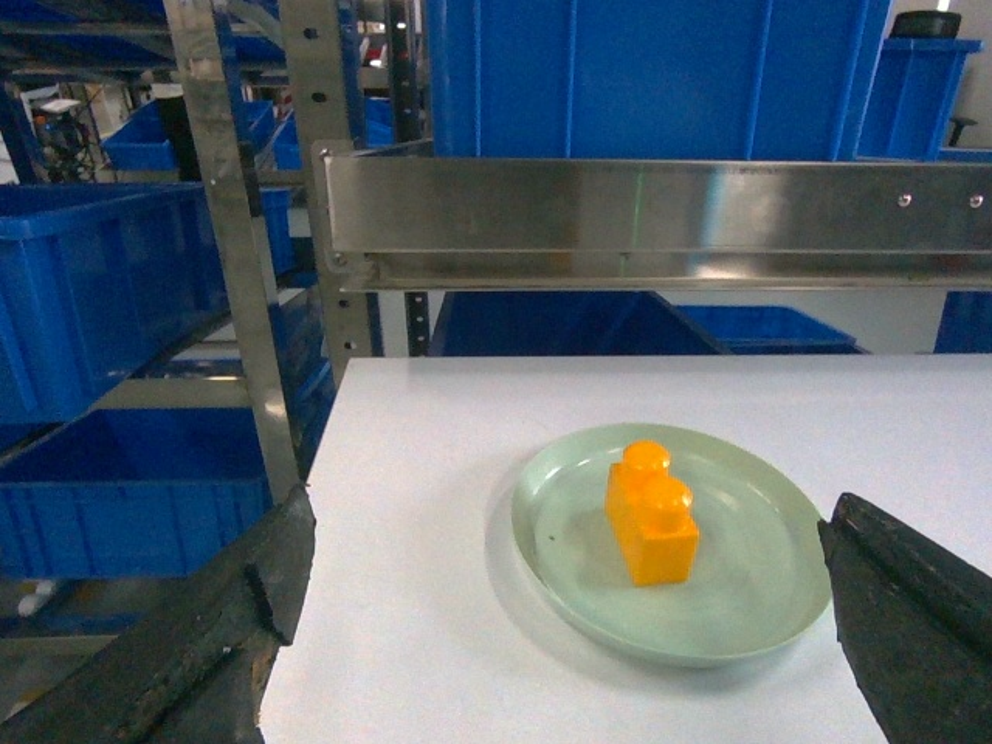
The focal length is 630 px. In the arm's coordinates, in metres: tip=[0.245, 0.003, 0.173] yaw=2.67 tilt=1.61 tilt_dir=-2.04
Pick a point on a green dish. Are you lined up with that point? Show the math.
Green dish: at (774, 606)
Going straight down, the gripper lands: below the picture
Offset right in the picture ≈ 0.129 m
Offset up in the picture ≈ 0.152 m
Picture right, in the arm's axes = (cos(yaw), sin(yaw)) = (cos(2.67), sin(2.67)) = (-0.891, 0.454)
Picture up, in the arm's axes = (-sin(yaw), cos(yaw)) = (-0.454, -0.891)
Move = offset right × picture right + offset up × picture up = 0.129 × (-0.891, 0.454) + 0.152 × (-0.454, -0.891) = (-0.184, -0.077) m
Target = tip + move = (0.245, 0.003) + (-0.184, -0.077) = (0.061, -0.074) m
Distance to move = √((-0.184)² + (-0.077)²) = 0.199 m
Lined up (within 0.02 m)? 0.199 ≥ 0.02, so no
